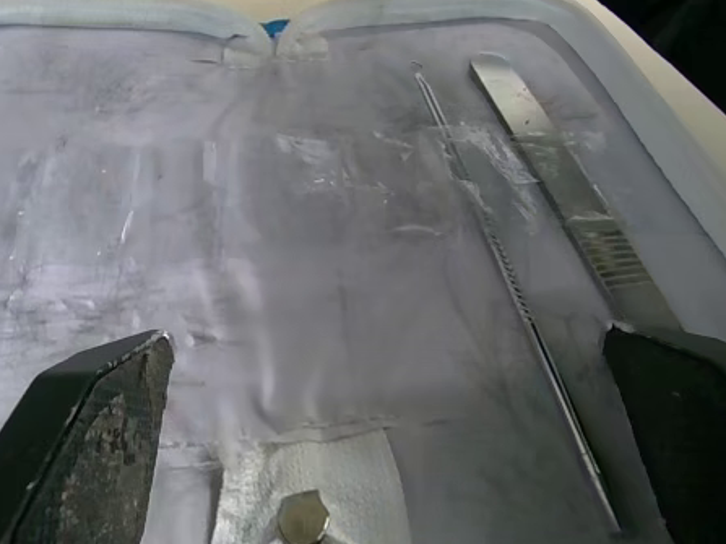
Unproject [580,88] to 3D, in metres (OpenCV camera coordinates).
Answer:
(0.055, -0.046, 0.165)

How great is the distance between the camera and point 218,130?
14.4cm

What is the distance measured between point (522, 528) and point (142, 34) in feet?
0.52

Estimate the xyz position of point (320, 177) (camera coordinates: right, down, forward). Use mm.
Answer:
(-9, -20, 134)

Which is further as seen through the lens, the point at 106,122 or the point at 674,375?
the point at 106,122

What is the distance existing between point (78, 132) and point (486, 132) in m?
0.09

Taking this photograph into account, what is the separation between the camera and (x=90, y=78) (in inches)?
6.23

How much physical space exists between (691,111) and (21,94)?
169 mm

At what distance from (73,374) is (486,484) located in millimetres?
56

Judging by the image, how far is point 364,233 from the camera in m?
0.12

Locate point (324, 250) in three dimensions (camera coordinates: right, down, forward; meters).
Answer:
(-0.007, -0.004, 0.119)

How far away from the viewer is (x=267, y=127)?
0.15 meters

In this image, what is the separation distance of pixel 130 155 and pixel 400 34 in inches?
3.43

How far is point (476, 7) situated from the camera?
0.633ft

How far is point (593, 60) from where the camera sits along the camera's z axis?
175 mm

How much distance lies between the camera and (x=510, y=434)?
95 mm

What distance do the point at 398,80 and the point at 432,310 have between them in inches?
3.04

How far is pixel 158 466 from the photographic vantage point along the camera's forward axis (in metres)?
0.09

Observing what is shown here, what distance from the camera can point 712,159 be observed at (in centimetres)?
14.7

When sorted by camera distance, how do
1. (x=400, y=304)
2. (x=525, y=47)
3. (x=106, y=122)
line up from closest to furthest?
(x=400, y=304) < (x=106, y=122) < (x=525, y=47)

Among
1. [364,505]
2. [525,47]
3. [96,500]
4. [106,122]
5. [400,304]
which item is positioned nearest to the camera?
[96,500]

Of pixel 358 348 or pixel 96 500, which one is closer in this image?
pixel 96 500

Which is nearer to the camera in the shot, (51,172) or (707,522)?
(707,522)
